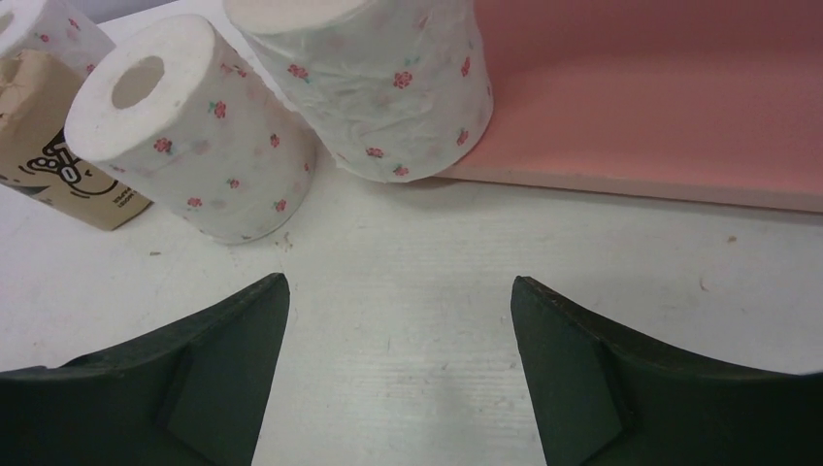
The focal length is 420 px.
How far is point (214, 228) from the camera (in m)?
0.294
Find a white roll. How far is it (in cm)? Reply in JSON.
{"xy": [179, 121], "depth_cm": 22.2}
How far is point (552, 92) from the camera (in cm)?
25.0
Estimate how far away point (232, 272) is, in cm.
30.8
